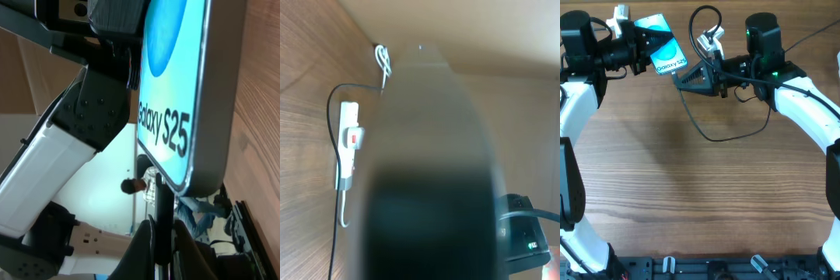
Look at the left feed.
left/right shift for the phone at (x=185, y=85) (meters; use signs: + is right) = 0.005
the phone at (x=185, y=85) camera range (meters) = 0.049
